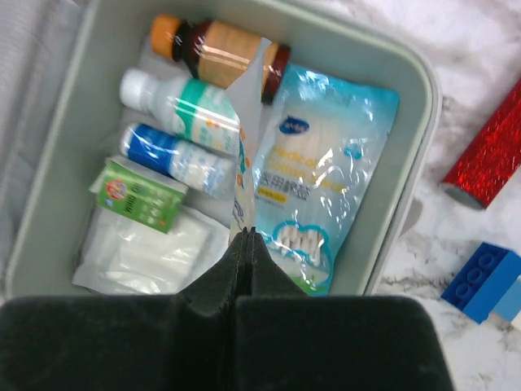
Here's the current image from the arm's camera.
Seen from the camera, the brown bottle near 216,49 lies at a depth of 8.6 inches.
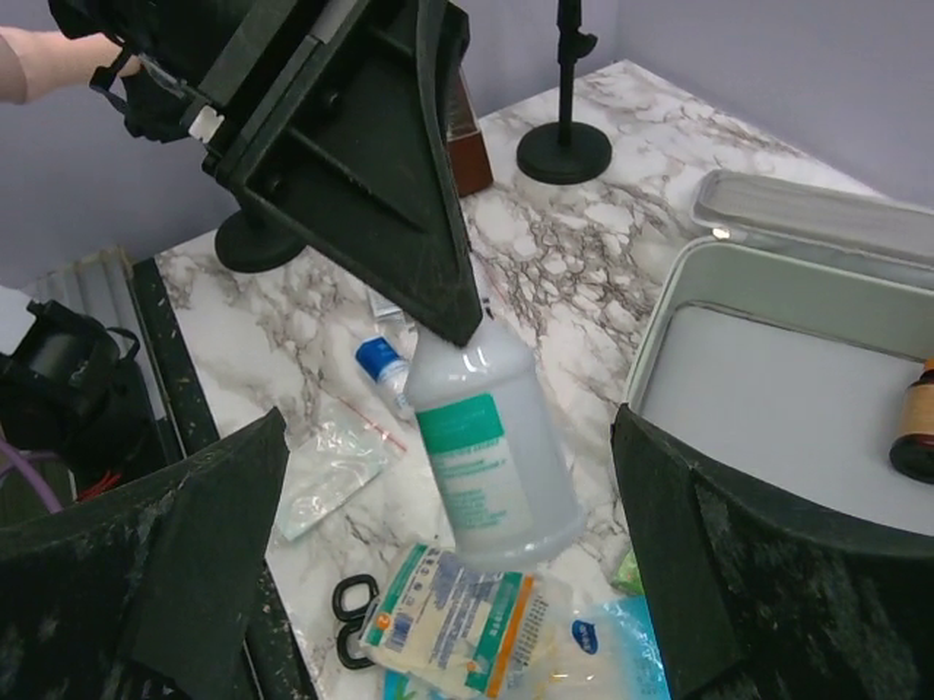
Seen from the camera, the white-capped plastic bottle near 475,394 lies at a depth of 6.8 inches.
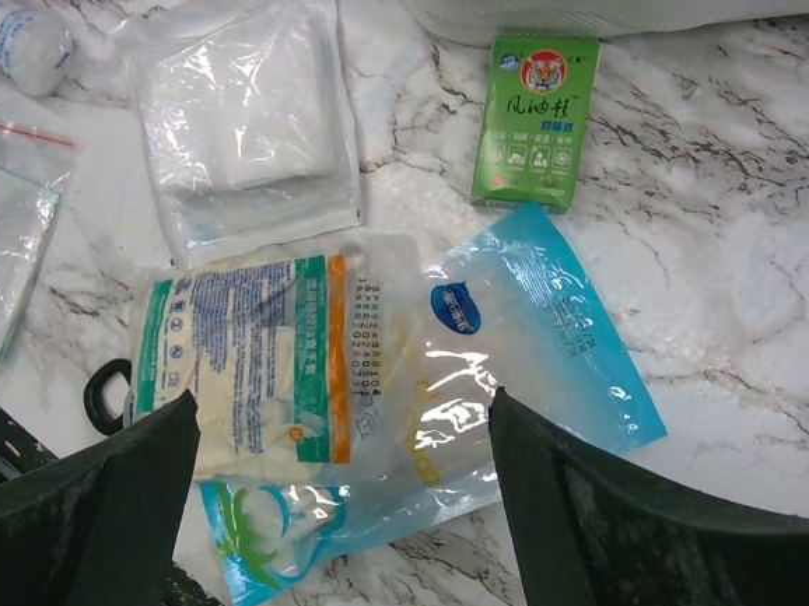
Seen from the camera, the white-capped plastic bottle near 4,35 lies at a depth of 9.1 inches.
